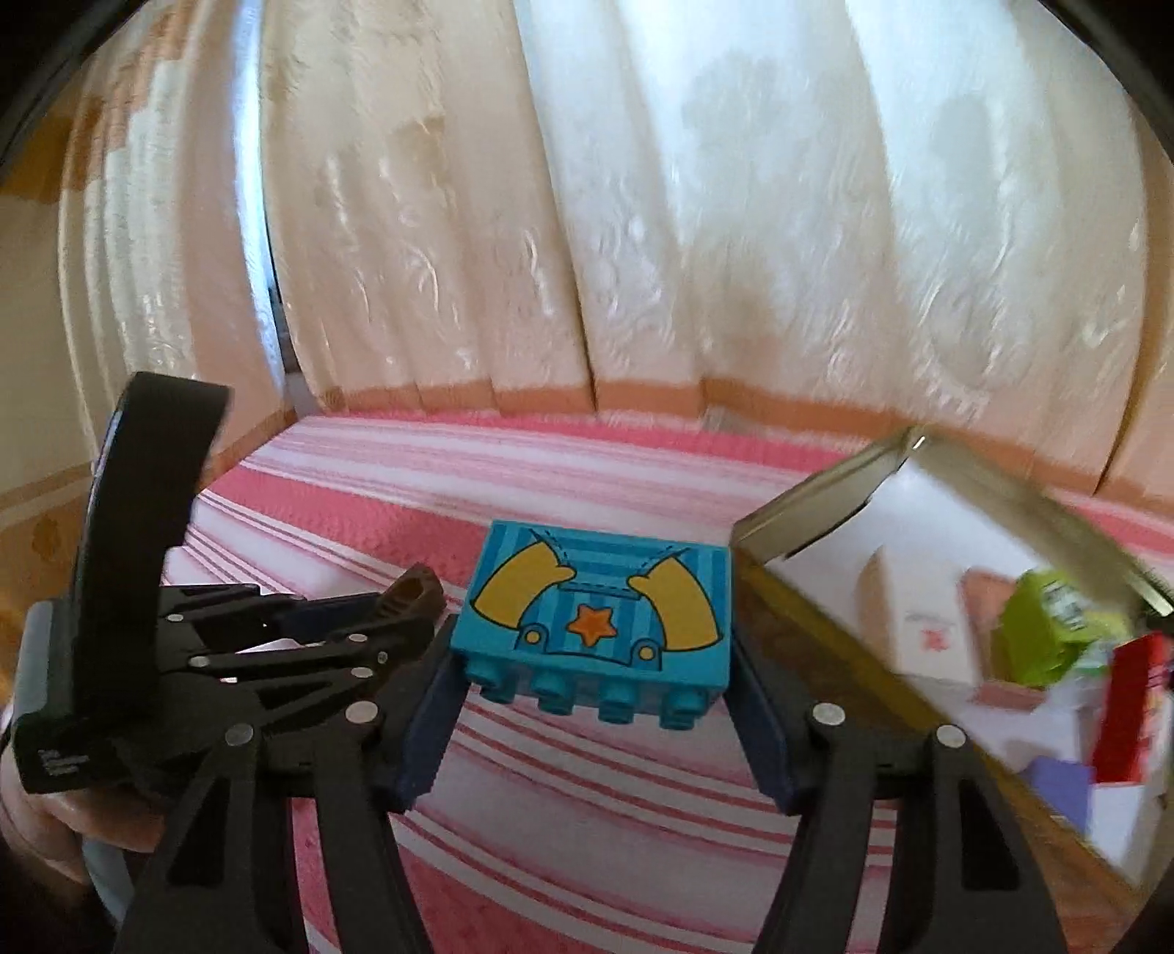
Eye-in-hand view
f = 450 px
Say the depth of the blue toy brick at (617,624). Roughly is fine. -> around 98 mm
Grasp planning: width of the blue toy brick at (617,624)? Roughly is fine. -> around 42 mm
